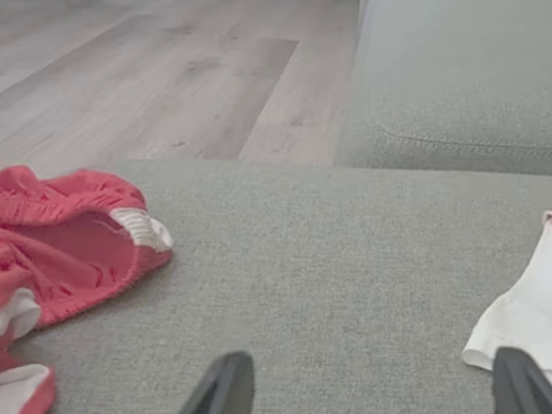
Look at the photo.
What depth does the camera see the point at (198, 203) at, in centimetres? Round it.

Looks like 40 cm.

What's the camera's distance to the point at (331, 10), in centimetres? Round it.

Its depth is about 289 cm.

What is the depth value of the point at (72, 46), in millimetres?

Maybe 2300 mm.

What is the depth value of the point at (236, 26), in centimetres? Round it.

Its depth is about 259 cm.

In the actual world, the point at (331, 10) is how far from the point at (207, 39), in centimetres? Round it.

It's about 75 cm.

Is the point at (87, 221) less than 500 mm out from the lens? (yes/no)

yes

